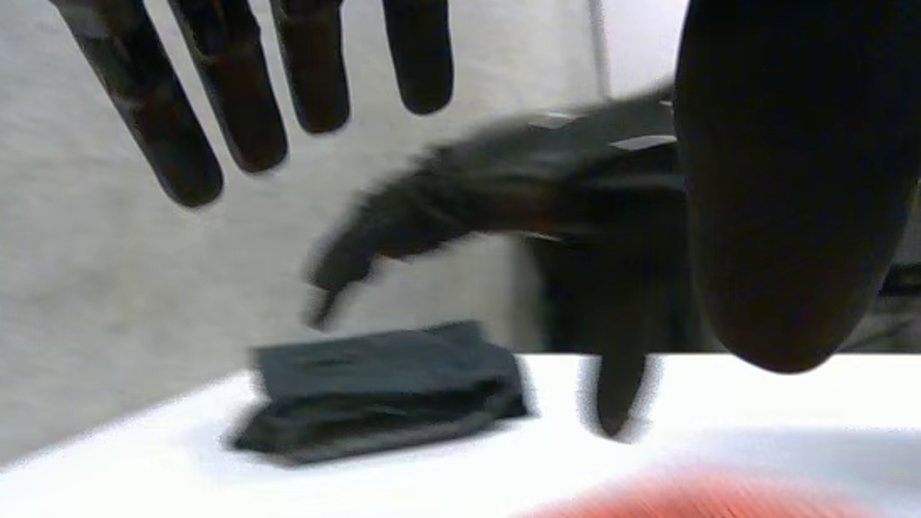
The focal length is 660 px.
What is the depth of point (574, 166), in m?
0.223
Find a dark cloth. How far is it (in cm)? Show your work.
Location: (371, 393)
Edge pixels: (261, 408), (521, 375)
Apparent size = sqrt((521 - 261)**2 + (408 - 375)**2) = 262 px
Real size ~ 21.4 cm
Depth = focal length * real size / apparent size = 660 * 21.4 / 262 = 53.9 cm
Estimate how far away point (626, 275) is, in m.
0.235
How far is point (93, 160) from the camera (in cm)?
75.1
